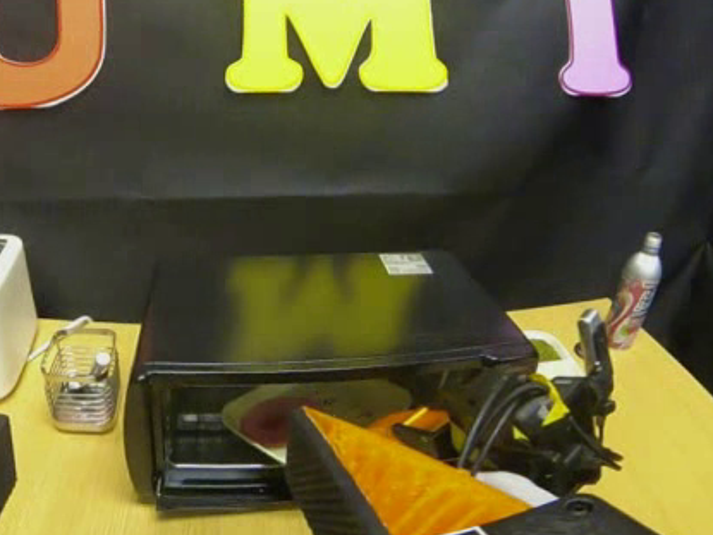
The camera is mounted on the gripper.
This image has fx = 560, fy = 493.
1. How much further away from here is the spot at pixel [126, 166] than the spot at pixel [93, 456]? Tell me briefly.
8.4 inches farther.
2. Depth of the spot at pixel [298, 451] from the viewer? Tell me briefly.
Depth: 5.9 inches.
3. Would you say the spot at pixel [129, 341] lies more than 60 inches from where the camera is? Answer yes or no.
no
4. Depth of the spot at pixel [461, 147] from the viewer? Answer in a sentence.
It's roughly 32.5 inches from the lens.
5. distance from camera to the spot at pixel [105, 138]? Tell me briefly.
Depth: 26.2 inches.
